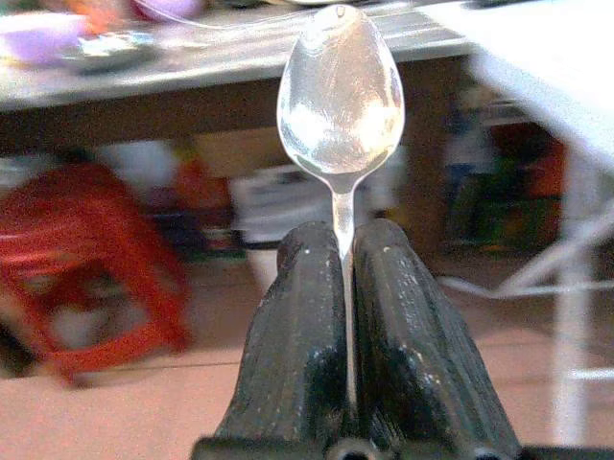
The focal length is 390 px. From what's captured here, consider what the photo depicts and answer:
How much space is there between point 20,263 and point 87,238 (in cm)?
14.4

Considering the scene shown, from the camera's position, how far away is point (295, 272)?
2.86 inches

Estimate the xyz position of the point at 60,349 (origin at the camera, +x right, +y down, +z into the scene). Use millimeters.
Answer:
(-588, 296, 926)

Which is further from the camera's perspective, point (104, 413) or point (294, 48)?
point (104, 413)

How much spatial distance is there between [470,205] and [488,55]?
601 mm

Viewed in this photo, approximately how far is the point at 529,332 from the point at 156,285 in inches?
35.81

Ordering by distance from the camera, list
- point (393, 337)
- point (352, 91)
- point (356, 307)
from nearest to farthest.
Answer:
point (393, 337) < point (356, 307) < point (352, 91)

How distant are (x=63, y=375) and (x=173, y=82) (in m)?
0.845

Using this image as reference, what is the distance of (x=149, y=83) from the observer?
1.727ft

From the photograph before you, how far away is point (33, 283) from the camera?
863mm

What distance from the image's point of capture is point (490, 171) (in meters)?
0.938

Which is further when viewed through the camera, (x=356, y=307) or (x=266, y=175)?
(x=266, y=175)

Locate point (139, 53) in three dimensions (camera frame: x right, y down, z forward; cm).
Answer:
(-24.7, -25.4, 57.1)

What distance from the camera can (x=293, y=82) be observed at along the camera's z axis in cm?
11.8

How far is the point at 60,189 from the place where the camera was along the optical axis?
872mm

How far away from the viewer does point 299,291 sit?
0.222 feet

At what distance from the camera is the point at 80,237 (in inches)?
33.03

